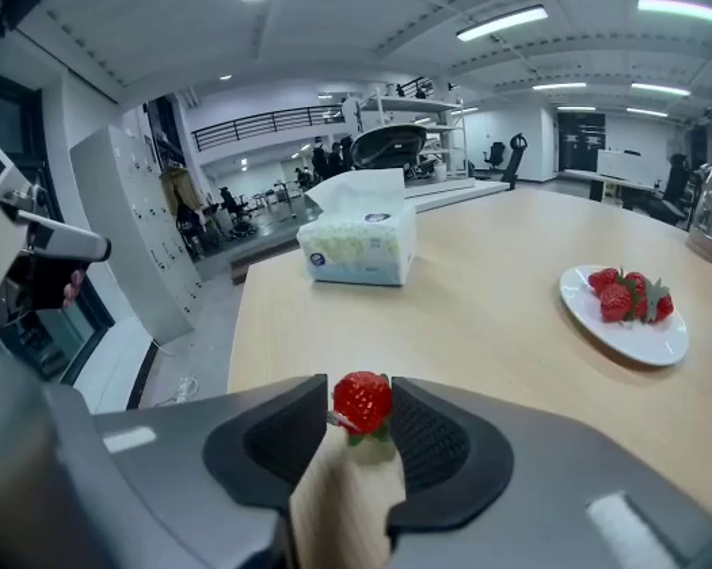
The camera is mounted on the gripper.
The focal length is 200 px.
Question: Note to self: check how much farther pixel (361, 103) is from the camera than pixel (322, 319). Reply in plain English.
Answer: 87.4 inches more distance.

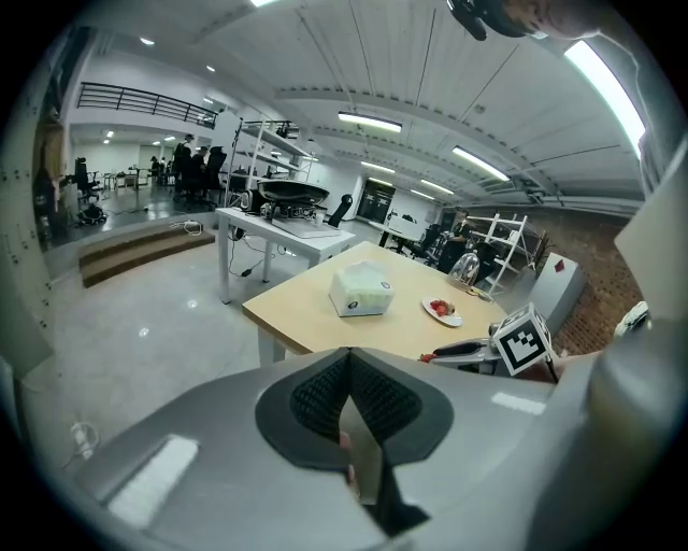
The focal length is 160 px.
Question: Note to self: check how much farther pixel (358, 191) is from the camera than pixel (223, 246). Reply in plain English.
Answer: 158.7 inches more distance.

